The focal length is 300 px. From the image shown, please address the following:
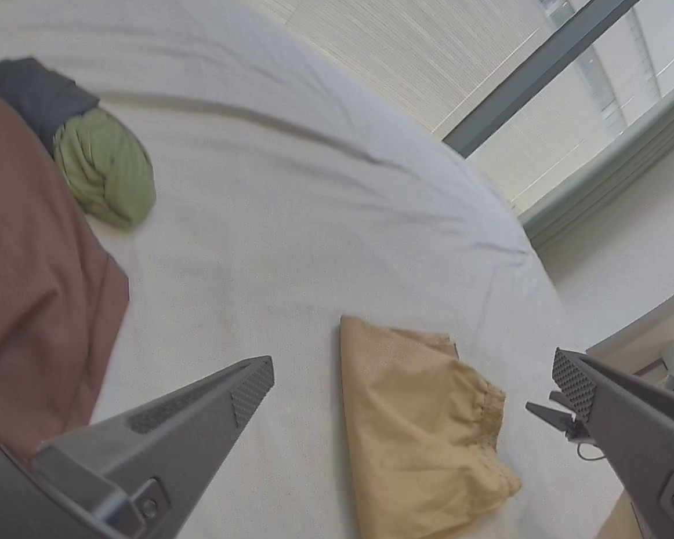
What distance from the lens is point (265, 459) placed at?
0.845 ft

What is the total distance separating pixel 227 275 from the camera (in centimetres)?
33.0

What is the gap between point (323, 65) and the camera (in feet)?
2.690

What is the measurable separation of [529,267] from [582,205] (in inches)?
38.87

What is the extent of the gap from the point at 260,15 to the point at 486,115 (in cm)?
107.4

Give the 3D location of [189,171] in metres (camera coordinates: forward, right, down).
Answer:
(0.356, -0.188, -0.113)

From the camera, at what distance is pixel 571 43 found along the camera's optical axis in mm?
798

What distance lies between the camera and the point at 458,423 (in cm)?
36.4

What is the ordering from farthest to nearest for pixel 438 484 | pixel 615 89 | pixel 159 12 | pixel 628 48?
1. pixel 615 89
2. pixel 628 48
3. pixel 159 12
4. pixel 438 484

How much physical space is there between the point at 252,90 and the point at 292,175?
0.715 ft

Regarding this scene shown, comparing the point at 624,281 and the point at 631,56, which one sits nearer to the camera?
the point at 631,56

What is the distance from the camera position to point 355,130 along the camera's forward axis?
2.286 feet

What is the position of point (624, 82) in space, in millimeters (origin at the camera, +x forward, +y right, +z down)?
(905, 1488, -942)

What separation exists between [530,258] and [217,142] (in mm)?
1173

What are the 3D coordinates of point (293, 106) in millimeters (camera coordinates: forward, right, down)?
(571, -103, -329)

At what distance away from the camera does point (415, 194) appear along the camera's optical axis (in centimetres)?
70.7

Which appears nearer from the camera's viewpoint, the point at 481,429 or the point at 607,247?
the point at 481,429

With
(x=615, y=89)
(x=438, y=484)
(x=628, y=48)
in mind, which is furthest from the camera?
(x=615, y=89)

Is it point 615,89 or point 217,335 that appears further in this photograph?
point 615,89

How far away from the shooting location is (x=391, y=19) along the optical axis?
895 mm

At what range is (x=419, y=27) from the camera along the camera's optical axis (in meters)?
0.917

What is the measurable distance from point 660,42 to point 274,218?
2.061 meters

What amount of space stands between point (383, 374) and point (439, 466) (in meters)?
0.115
